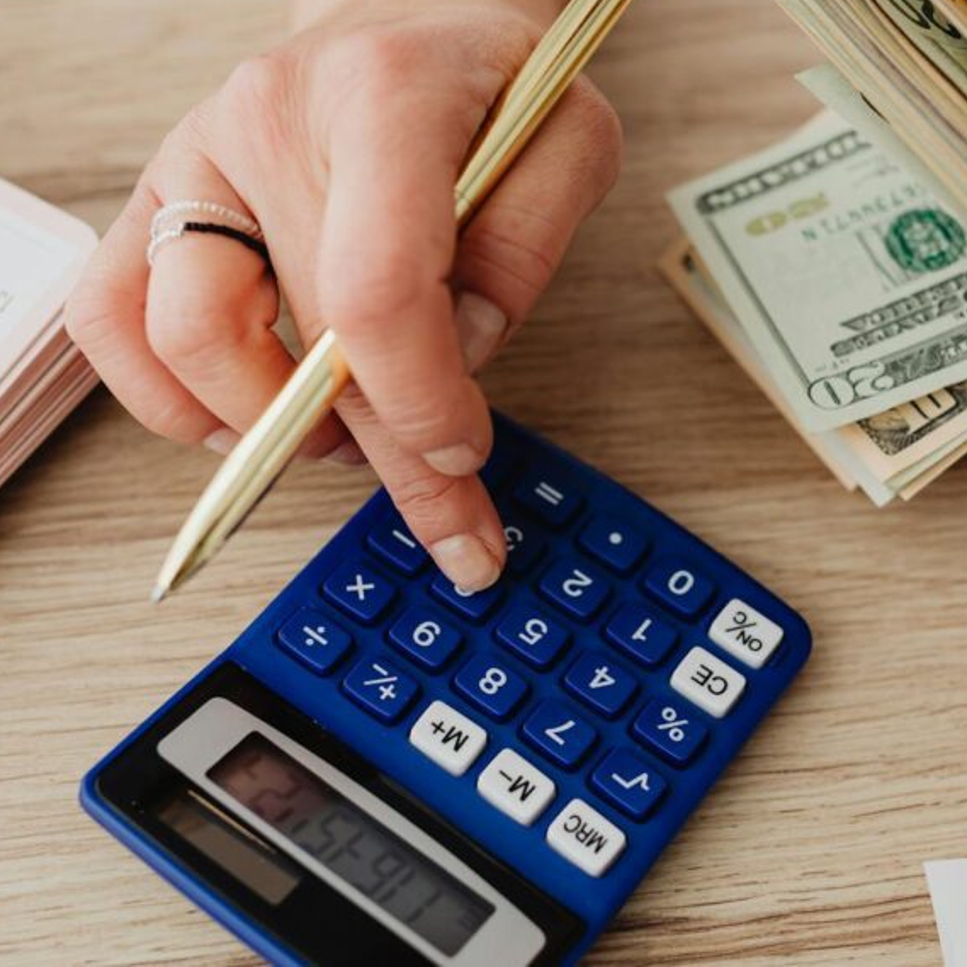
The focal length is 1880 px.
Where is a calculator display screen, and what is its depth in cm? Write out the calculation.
Pixel: (350, 843)
Opposite edges: (228, 753), (473, 933)
Size in pixels = √((473 − 228)² + (933 − 753)²) = 304 px
Real size ≈ 4.9 cm
Distance = focal length × real size / size in pixels = 1880 × 4.9 / 304 = 30.3 cm
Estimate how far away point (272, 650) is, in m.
0.321
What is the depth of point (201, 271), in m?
0.303
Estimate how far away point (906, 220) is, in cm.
36.9
